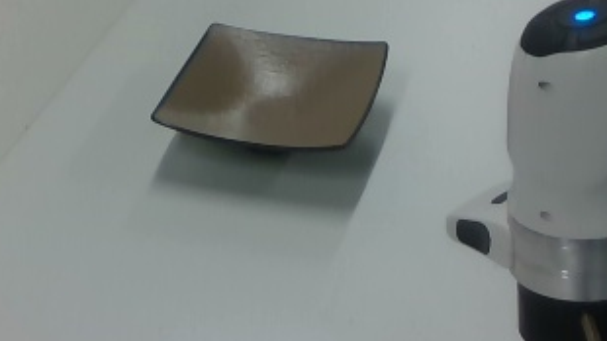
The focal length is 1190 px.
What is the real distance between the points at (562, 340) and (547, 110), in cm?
16.8
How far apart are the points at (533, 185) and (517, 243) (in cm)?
4.9
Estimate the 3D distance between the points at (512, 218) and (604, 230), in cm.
6.0
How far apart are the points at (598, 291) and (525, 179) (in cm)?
8.4
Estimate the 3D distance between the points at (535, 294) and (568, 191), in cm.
9.8
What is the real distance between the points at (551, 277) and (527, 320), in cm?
5.6
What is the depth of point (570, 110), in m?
0.68
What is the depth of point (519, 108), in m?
0.71
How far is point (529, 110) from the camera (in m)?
0.70
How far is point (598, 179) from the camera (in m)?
0.70
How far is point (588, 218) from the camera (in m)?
0.72
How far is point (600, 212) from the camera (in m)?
0.71
